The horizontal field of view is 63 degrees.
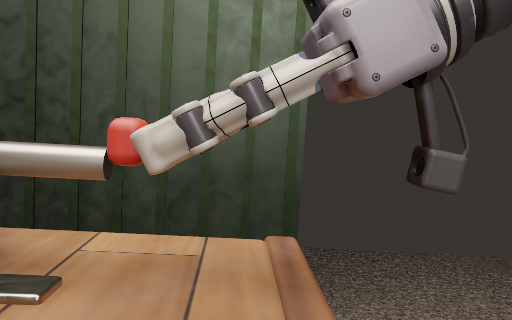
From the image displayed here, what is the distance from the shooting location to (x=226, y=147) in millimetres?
1119

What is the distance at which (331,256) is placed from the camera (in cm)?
261.2

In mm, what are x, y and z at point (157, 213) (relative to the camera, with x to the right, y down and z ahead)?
(-265, 144, 1119)

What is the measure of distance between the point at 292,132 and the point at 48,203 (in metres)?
0.678

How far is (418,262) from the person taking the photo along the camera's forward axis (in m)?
2.599

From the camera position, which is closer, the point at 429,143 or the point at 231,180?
the point at 429,143

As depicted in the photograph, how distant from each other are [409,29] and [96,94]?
40.24 inches

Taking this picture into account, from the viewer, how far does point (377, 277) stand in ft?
7.506

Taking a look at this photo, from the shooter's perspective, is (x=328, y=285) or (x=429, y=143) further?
(x=328, y=285)

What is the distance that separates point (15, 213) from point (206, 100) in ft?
3.630

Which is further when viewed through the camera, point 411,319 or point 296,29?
point 411,319

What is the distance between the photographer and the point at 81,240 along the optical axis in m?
0.325

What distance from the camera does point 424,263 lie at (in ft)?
8.486

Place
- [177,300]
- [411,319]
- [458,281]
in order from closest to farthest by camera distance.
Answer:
[177,300], [411,319], [458,281]

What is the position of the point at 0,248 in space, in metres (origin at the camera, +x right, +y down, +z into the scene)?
(-0.181, 0.063, 0.295)

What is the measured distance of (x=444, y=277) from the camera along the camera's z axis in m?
2.354

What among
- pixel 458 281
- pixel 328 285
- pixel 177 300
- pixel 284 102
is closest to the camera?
pixel 284 102

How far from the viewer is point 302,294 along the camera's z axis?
24.7cm

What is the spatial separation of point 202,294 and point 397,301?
1970mm

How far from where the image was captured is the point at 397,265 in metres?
2.515

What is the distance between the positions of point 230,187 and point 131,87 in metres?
0.371

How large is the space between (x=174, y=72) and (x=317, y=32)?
924 millimetres

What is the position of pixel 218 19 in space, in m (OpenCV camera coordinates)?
(-0.098, -0.367, 1.088)
